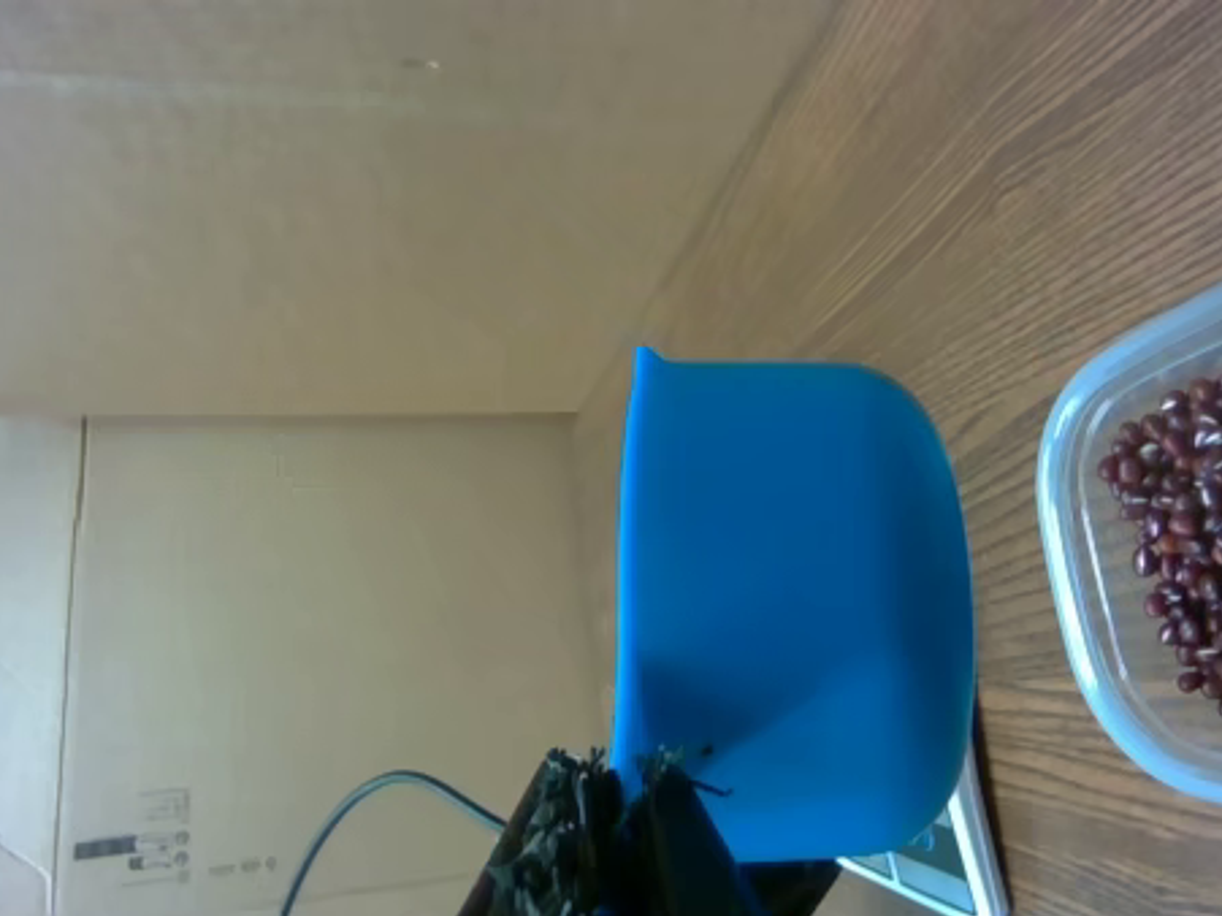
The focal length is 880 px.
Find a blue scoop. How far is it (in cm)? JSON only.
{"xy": [795, 578], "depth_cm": 10.3}
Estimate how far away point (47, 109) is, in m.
0.51
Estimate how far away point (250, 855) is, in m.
1.07
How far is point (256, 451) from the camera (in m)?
1.10
